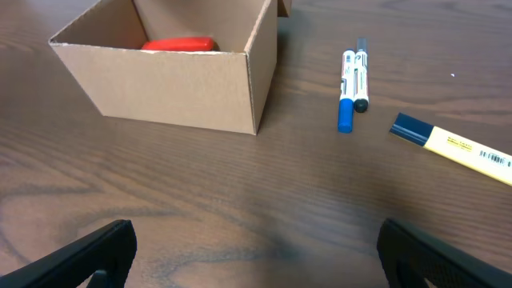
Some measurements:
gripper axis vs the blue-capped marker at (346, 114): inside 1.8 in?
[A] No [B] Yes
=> [A] No
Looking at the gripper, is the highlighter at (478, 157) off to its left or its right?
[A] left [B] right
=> [B] right
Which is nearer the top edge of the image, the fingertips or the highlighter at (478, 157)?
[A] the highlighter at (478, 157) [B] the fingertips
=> [A] the highlighter at (478, 157)
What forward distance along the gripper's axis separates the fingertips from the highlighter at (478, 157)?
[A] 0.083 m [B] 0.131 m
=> [B] 0.131 m
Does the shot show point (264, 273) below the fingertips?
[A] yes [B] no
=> [A] yes
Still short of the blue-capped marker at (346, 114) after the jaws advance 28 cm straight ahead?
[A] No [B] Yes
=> [A] No
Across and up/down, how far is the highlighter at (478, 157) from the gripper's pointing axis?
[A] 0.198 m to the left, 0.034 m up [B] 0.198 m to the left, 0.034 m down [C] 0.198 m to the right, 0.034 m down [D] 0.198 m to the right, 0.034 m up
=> [C] 0.198 m to the right, 0.034 m down
